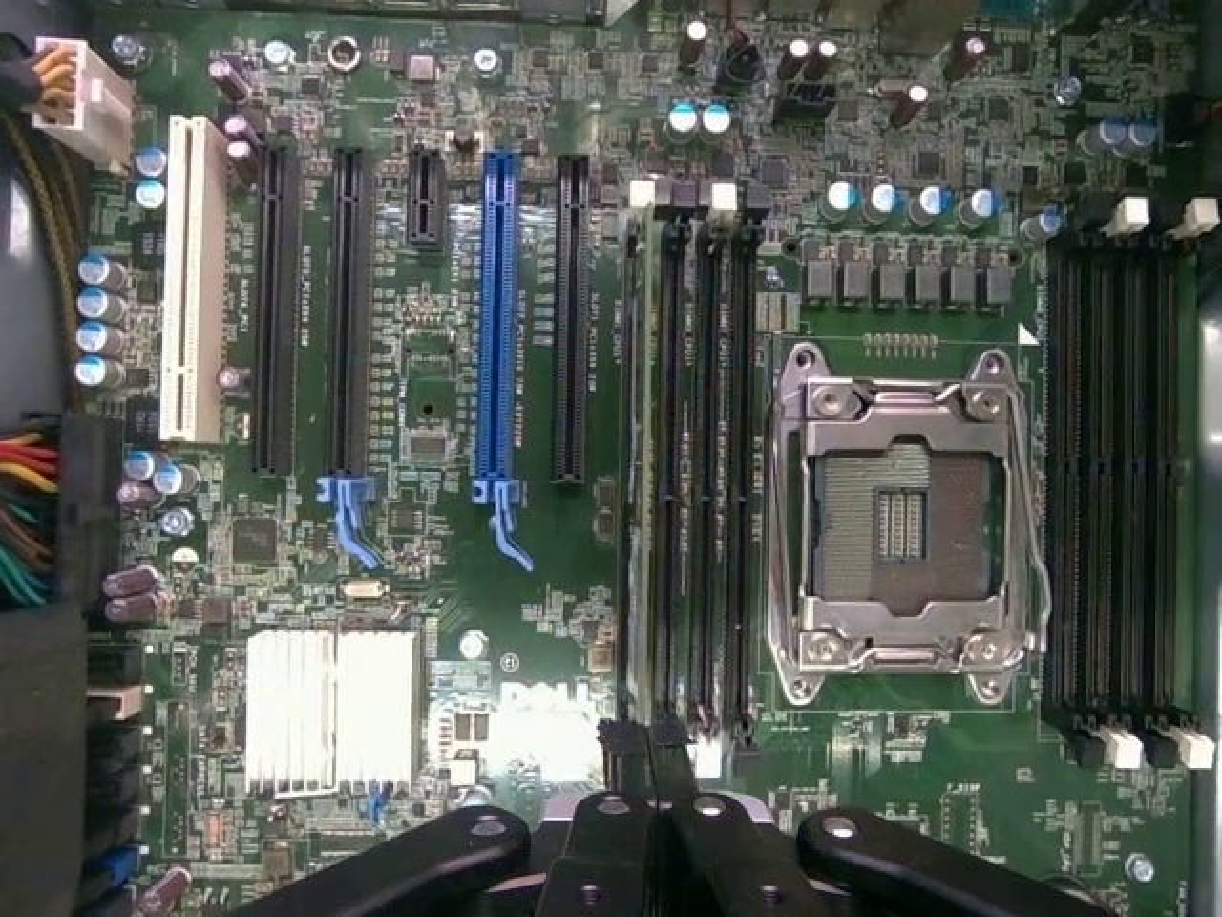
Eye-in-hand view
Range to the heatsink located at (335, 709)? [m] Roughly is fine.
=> ~0.20 metres
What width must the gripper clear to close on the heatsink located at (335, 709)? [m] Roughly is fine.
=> ~0.04 metres
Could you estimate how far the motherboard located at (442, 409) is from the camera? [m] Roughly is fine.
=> ~0.21 metres
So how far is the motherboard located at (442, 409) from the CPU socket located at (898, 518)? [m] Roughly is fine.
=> ~0.13 metres
